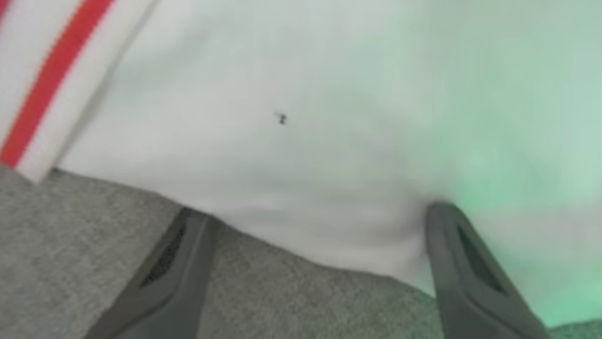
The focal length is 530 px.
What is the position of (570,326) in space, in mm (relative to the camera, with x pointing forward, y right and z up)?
(102, 51, -30)

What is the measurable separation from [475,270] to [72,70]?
72 mm

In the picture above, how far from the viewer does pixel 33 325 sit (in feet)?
0.338

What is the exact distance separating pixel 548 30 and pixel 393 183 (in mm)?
35

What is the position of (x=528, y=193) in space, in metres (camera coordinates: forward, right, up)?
(0.089, 0.038, -0.004)

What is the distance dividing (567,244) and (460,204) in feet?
0.061

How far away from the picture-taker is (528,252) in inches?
3.59

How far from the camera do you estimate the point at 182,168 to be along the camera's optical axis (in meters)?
0.090

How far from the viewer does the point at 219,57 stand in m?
0.085

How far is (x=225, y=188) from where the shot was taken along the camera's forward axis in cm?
9.2

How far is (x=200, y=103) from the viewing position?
8.7cm

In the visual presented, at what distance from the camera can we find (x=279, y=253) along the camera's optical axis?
0.101 metres

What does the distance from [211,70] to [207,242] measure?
0.101 ft

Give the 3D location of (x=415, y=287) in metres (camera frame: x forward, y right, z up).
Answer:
(0.102, 0.022, -0.022)

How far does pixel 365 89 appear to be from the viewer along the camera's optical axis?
0.085 metres

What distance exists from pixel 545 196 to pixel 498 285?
0.060 feet

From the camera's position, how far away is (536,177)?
0.088 metres

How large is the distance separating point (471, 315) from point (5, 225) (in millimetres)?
81
